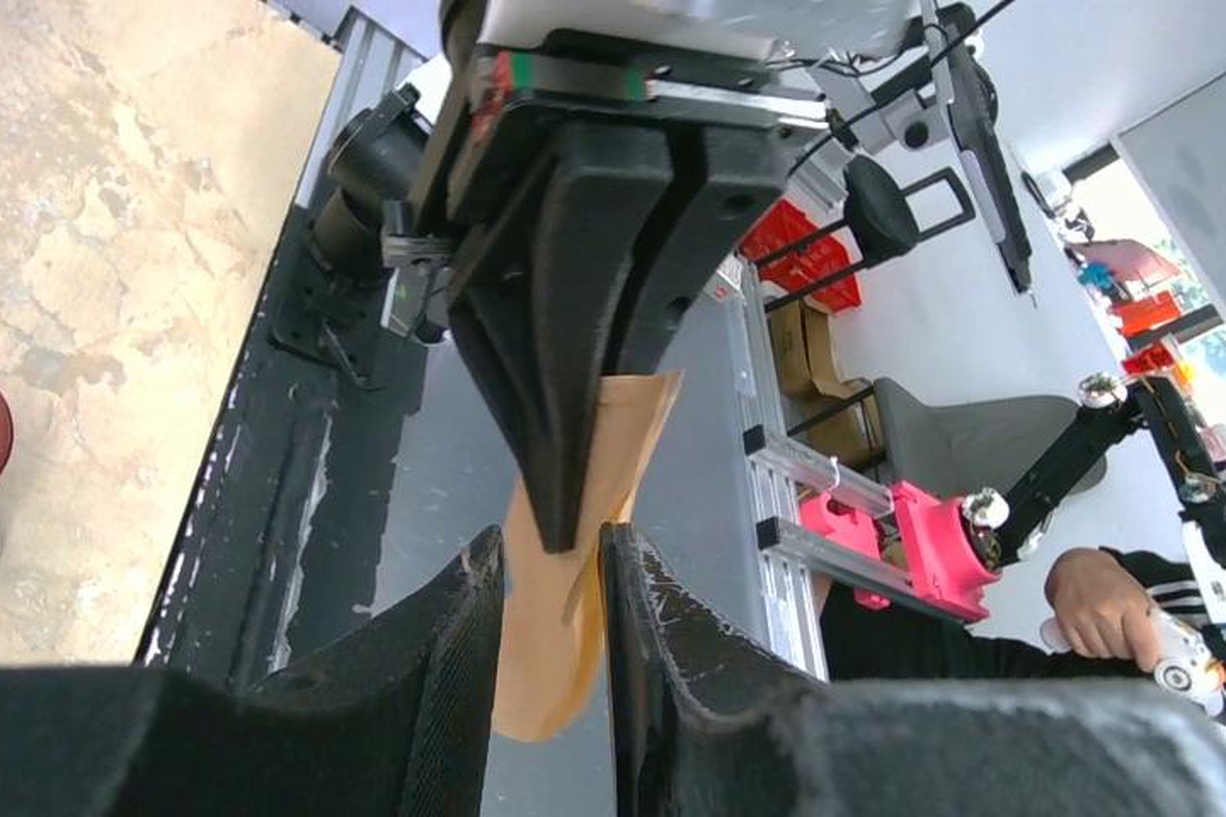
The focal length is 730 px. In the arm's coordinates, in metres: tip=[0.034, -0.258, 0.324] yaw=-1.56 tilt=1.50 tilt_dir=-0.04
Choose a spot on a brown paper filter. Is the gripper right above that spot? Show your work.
Brown paper filter: pixel (550, 647)
Where the gripper would land: (161, 777)
Gap right in the image ≈ 0.041 m
Gap up in the image ≈ 0.004 m
Image right, in the arm's axes = (cos(yaw), sin(yaw)) = (cos(-1.56), sin(-1.56)) = (0.011, -1.000)
Image up, in the arm's axes = (-sin(yaw), cos(yaw)) = (1.000, 0.011)
Move = gap right × image right + gap up × image up = 0.041 × (0.011, -1.000) + 0.004 × (1.000, 0.011) = (0.004, -0.041) m
Target = tip + move = (0.034, -0.258) + (0.004, -0.041) = (0.038, -0.299) m
Length of the move = √(0.004² + (-0.041)²) = 0.041 m
Lined up (within 0.02 m)? 0.041 ≥ 0.02, so no
